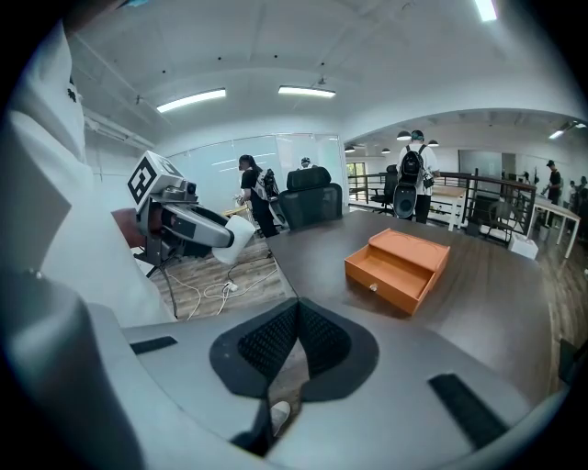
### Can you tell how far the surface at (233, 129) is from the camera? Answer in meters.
2.78m.

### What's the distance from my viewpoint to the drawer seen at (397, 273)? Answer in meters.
0.38m.

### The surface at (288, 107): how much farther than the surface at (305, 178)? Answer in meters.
1.96m.

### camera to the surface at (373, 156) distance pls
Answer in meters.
4.19m.

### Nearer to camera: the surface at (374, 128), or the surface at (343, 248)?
The surface at (343, 248).

